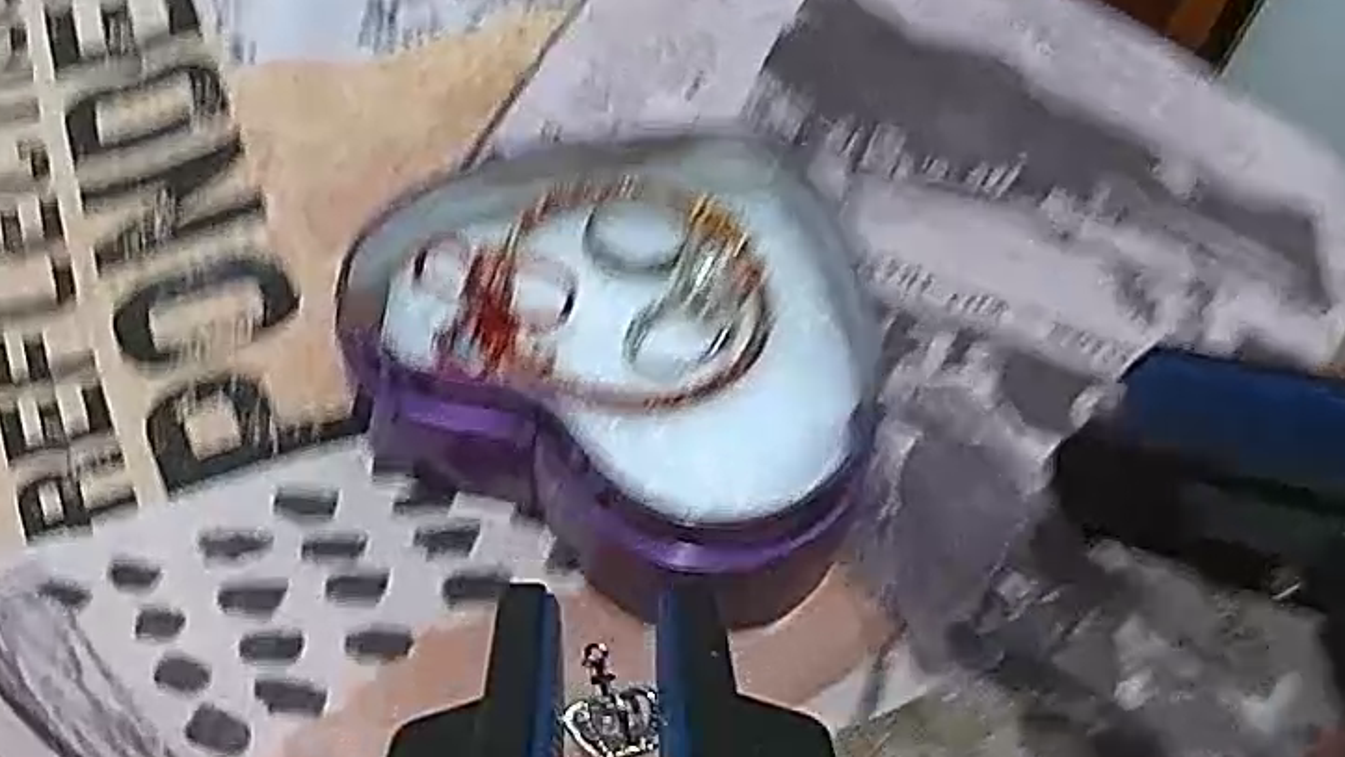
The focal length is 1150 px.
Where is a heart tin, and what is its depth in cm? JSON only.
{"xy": [616, 363], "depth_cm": 20.8}
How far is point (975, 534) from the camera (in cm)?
21.1
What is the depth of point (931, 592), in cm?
20.4
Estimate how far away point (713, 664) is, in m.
0.10
